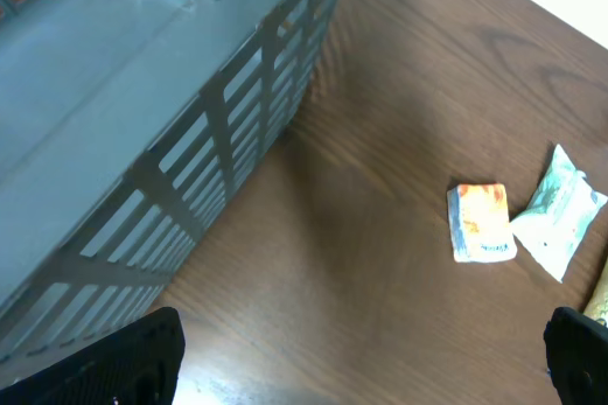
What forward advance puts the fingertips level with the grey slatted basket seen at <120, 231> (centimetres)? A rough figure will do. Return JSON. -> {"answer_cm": 5}
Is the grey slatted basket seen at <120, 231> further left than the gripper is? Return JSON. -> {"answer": true}
